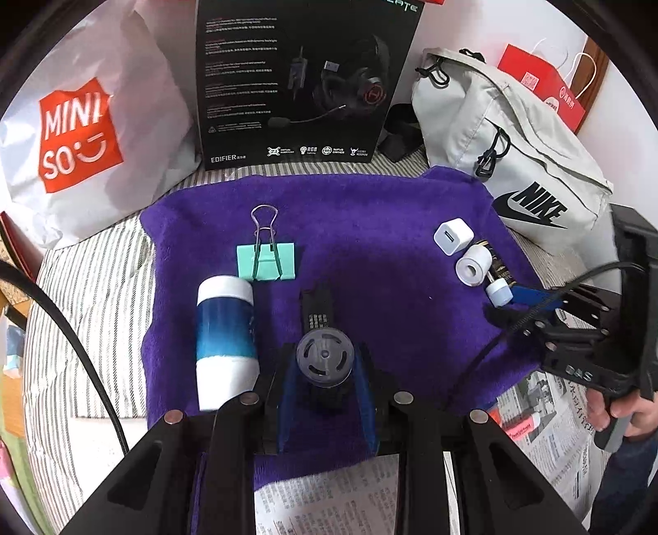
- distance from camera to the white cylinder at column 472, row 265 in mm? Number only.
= 197
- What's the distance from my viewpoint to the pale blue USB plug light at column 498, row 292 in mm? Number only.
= 194
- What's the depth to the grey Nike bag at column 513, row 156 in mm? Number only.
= 205
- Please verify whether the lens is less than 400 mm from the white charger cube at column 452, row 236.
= yes
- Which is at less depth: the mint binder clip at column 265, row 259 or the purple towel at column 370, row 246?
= mint binder clip
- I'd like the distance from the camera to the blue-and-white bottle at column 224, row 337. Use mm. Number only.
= 122
